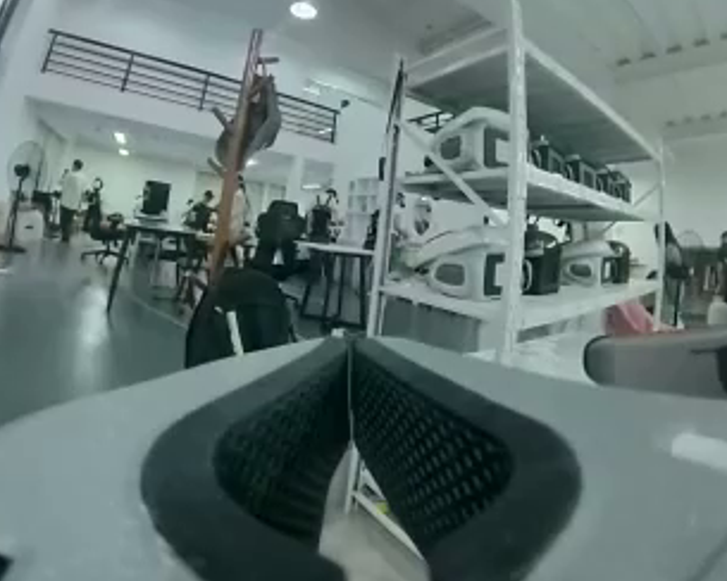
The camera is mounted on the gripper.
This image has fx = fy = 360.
- Pick the nearer of the surface at x=261, y=239 and the surface at x=425, y=265.
A. the surface at x=261, y=239
B. the surface at x=425, y=265
- B.
- When you look at this photo, can you tell me which of the two, the surface at x=153, y=351 or the surface at x=415, y=191, is positioned farther away from the camera that took it?
A. the surface at x=153, y=351
B. the surface at x=415, y=191
- A.
- which one is more distant the surface at x=282, y=258 or the surface at x=566, y=275
A. the surface at x=566, y=275
B. the surface at x=282, y=258
- B.
- Estimate the true distance between the surface at x=415, y=191 and the surface at x=425, y=265.
A. 0.18 m
B. 0.35 m
- B.
- How far away from the viewer does the surface at x=609, y=94 sit?
A. 1.42 m
B. 2.00 m
C. 2.82 m
- C.
- What's the straight distance from the surface at x=261, y=239 over to the surface at x=609, y=94?
A. 0.52 m
B. 1.01 m
C. 1.96 m
D. 3.81 m
- D.
- What is the Euclidean distance between the surface at x=566, y=275 and the surface at x=282, y=258?
A. 1.47 m
B. 2.65 m
- B.
